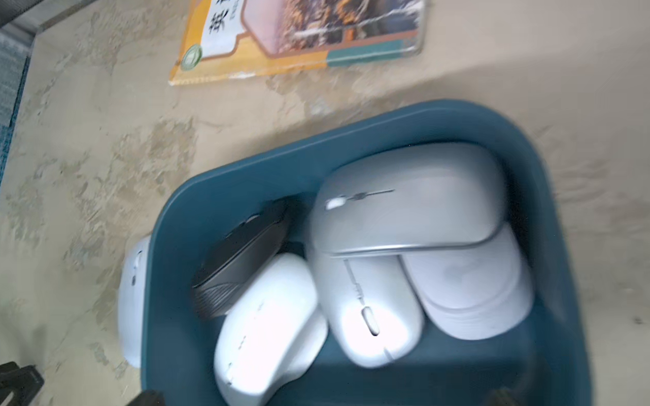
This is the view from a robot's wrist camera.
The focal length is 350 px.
Length of the straight line joining the surface at (382, 226) and the black mouse at (243, 260)? (Unit: meters)
=> 0.100
Tell me which of the white mouse at (130, 301) and the black mouse at (243, 260) sits nearer to the lens.
=> black mouse
What's nearer the camera in this picture, the surface at (386, 45) or the surface at (617, 383)?
=> surface at (617, 383)
What is the depth separation between the surface at (382, 226) and the surface at (331, 363), the farther of the two? (Unit: meters)
=> 0.048
What's the z-distance of the surface at (258, 319) from the camera? (Unit: meters)
=> 0.232
Which one's nearer, the surface at (395, 137) or the surface at (277, 145)?
=> surface at (395, 137)
If you measured straight from the white mouse at (130, 301) to the surface at (617, 383) with a ruler, what would you get? (Unit: meters)
=> 0.348
What distance separates the surface at (277, 145) from the surface at (386, 45)? (Unit: meters)
=> 0.114
